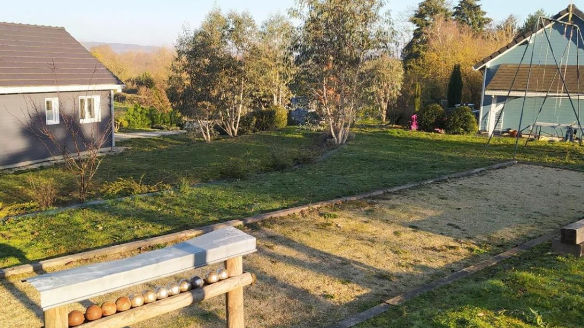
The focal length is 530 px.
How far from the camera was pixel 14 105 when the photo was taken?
49.4 feet

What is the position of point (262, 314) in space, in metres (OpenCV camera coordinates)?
(-0.31, 1.55, 5.39)

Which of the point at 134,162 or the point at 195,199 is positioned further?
the point at 134,162

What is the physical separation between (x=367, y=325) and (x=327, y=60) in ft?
48.0

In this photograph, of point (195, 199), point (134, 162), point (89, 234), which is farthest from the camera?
point (134, 162)

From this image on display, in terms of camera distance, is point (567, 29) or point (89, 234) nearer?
point (89, 234)

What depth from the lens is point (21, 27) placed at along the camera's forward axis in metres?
18.1

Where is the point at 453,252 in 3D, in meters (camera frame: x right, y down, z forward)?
(2.25, 1.24, 7.48)

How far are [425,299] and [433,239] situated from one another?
2509 mm

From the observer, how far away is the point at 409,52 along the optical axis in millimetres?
48609

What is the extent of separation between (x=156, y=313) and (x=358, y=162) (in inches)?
489

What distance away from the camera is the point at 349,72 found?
61.8 feet

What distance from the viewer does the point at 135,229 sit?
7.99 m

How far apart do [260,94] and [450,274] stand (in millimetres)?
19245

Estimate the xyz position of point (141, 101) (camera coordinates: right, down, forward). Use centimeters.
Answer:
(-1052, -439, 3638)

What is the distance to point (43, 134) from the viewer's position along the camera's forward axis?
52.0ft

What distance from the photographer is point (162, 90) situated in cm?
3326

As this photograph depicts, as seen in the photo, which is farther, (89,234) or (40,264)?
(89,234)

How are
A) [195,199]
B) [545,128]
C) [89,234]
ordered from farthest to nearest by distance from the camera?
[545,128] → [195,199] → [89,234]

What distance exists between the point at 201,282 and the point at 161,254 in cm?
36

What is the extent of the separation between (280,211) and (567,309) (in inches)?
193

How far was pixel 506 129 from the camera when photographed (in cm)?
2339

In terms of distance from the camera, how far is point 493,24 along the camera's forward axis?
5982 cm
